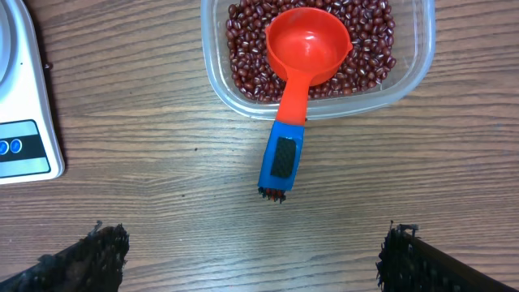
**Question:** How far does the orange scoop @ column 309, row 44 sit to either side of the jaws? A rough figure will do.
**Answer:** Right 4 cm.

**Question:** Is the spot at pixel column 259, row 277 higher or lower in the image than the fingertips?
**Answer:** Lower.

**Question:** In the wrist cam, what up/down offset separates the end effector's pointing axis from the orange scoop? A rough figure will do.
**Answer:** Up 6 cm.

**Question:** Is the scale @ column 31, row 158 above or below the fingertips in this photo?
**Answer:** Above.

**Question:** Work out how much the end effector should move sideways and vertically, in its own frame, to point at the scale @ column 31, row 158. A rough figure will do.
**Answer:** Left 23 cm, down 5 cm.

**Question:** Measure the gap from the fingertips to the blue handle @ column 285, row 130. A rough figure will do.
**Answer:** 10 cm.

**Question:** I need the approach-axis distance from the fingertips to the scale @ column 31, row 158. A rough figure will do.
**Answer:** 16 cm.

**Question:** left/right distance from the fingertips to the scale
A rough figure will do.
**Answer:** Left 23 cm.

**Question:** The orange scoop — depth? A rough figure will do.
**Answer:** 23 cm.

